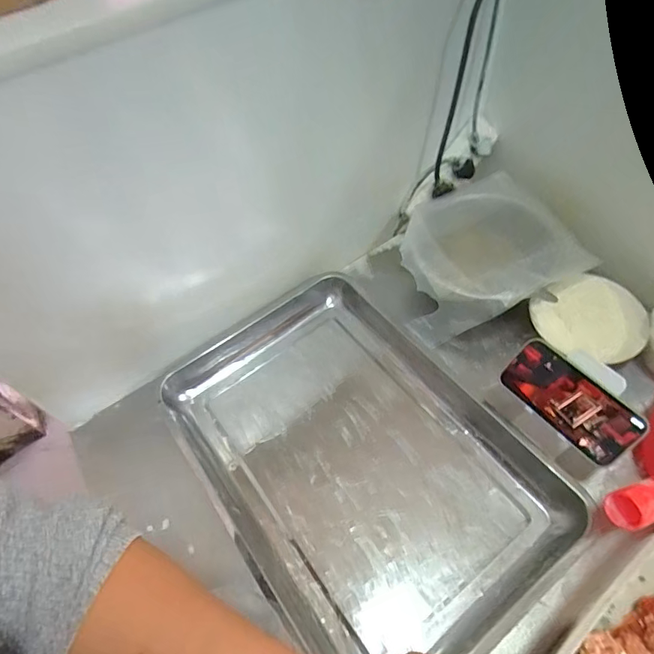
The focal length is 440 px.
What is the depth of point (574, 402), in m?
0.515
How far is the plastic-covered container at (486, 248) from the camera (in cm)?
70.7
